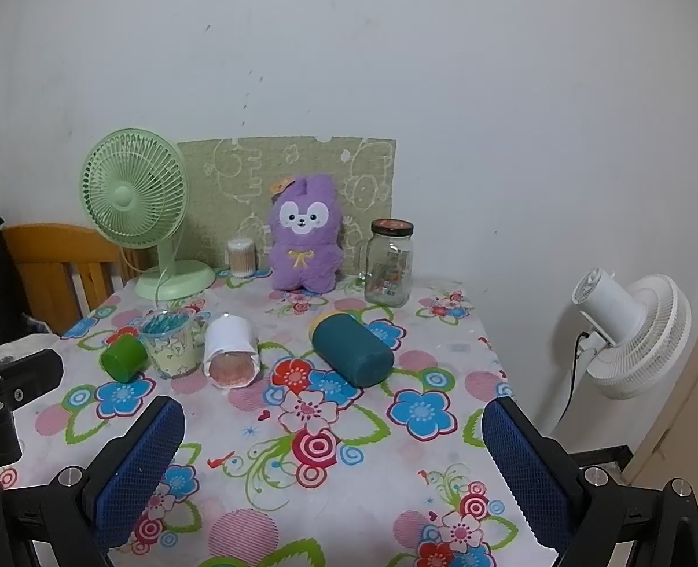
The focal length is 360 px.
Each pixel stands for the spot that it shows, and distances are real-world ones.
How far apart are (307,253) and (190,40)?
535mm

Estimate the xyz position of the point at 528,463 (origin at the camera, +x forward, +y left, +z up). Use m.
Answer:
(0.077, -0.048, -0.047)

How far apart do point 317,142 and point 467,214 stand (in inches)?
13.25

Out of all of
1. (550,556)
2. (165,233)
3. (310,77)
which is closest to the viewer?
(550,556)

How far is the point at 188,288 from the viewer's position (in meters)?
0.645

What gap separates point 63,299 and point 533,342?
4.287ft

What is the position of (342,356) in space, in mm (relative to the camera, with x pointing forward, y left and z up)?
(424, 8, -88)

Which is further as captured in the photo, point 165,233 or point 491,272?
point 491,272

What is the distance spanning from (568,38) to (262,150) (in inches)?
28.66

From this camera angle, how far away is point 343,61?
59.6cm

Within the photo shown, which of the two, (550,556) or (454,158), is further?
(454,158)

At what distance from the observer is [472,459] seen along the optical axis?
0.317m

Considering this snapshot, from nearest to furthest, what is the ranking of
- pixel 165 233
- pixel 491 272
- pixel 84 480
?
pixel 84 480 → pixel 165 233 → pixel 491 272

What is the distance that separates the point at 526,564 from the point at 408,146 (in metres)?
0.680

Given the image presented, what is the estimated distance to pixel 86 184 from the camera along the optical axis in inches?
19.23

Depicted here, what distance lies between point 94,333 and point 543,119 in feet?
3.130

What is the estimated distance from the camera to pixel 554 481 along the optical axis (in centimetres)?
6.5

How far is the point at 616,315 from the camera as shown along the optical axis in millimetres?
560

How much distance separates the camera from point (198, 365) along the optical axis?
43.6 centimetres

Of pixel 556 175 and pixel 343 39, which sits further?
pixel 556 175

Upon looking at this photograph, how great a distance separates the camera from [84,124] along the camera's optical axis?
0.633 metres

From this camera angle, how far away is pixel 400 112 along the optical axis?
633 millimetres

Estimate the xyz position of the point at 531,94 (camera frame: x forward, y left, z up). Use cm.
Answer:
(59.5, -38.1, 39.6)
